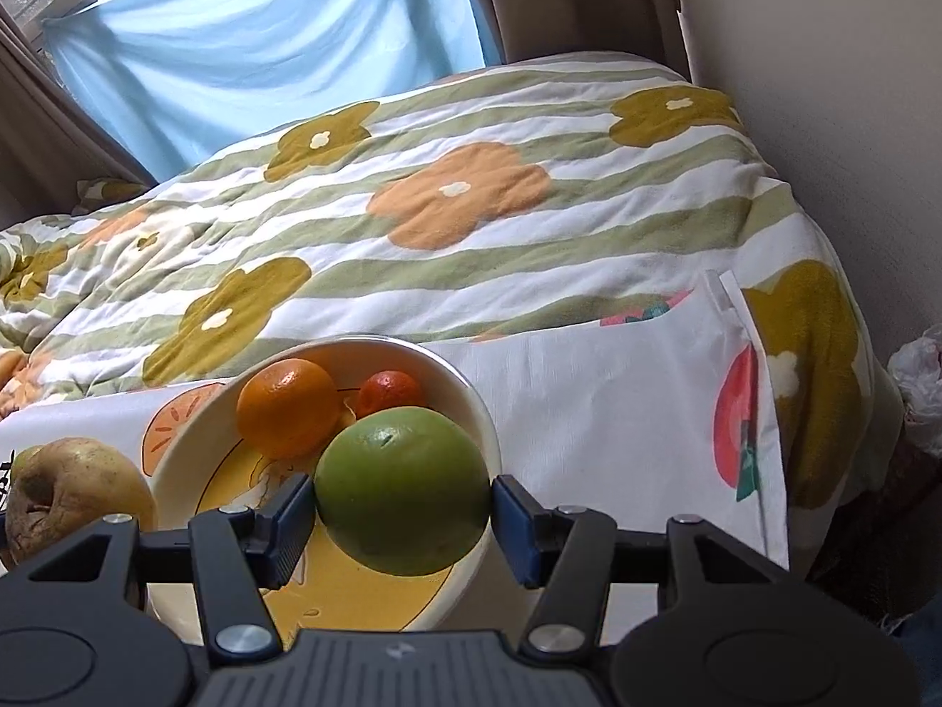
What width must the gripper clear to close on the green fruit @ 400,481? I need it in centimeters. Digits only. 4.4
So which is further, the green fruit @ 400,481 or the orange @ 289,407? orange
